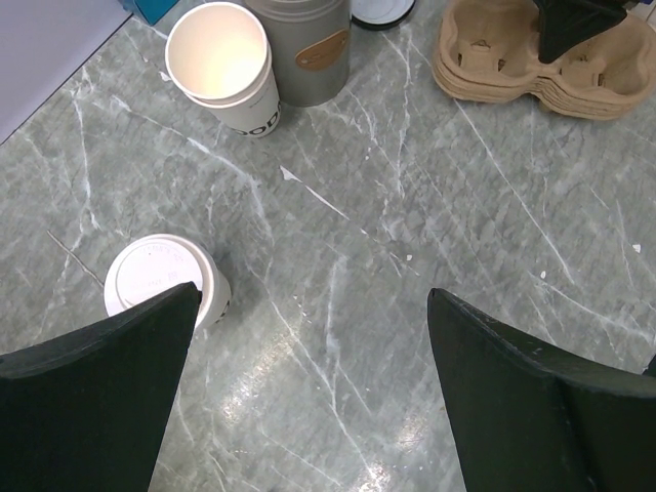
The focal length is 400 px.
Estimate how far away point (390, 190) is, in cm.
44.5
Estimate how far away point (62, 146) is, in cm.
46.5
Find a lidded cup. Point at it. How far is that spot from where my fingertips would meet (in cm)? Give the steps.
Where the fingertips would meet: at (310, 296), depth ≈ 14.9 cm
Lidded cup: at (159, 279), depth ≈ 31.2 cm
Forward = object depth - fingertip depth = 31.2 - 14.9 = 16.3 cm
Right of the fingertips ≈ -12.4 cm
Down from the fingertips ≈ 0.6 cm
Distance = sqrt(forward^2 + right^2 + down^2) = sqrt(16.3^2 + (-12.4)^2 + 0.6^2) = 20.5 cm
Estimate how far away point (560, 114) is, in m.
0.46
